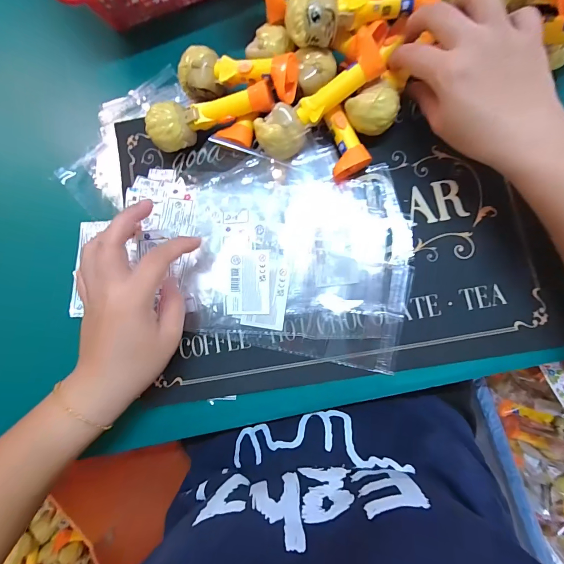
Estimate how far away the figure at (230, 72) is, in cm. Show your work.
Opposite edges: (177, 72), (298, 75)
Physical size ≈ 11.7 cm
Size in the image = √((298 - 177)² + (75 - 72)²) = 121 px
Focal length ≈ 330 px
Depth = focal length × physical size / size in the image = 330 × 11.7 / 121 = 31.9 cm
